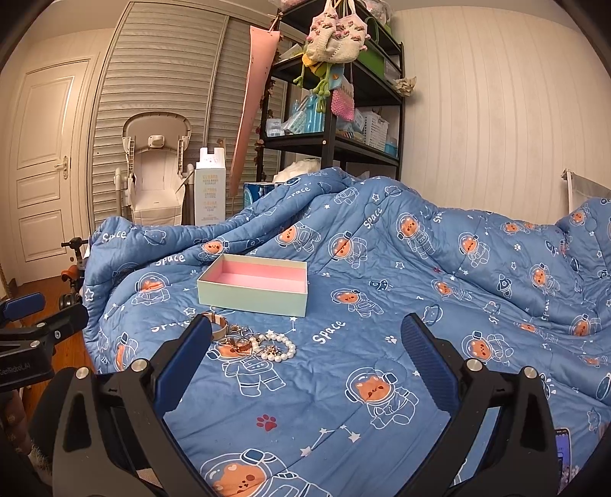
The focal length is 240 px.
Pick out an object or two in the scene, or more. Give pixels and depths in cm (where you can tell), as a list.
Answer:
- pearl bracelet (278, 345)
- black shelf (344, 145): 97.2 cm

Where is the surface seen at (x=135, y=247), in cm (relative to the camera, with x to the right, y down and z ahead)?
(-37.5, 0.2, 42.1)

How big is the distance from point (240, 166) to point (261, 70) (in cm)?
52.8

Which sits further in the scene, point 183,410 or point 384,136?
point 384,136

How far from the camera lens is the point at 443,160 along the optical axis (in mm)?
1233

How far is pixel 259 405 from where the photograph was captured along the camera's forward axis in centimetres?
21.3

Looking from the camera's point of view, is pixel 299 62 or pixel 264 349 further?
pixel 299 62

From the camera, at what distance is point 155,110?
116.5cm

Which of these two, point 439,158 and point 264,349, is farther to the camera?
point 439,158

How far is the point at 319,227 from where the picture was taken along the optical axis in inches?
23.90

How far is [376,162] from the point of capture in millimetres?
1398

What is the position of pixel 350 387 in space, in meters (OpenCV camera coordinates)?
(0.058, 0.179, 0.257)

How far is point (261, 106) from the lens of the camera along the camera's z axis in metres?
1.136

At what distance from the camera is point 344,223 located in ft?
2.012

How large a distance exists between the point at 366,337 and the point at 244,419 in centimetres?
23.7

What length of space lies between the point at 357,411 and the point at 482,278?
1.645 feet

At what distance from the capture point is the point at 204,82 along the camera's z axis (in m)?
1.339

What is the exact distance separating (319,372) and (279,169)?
2.112m
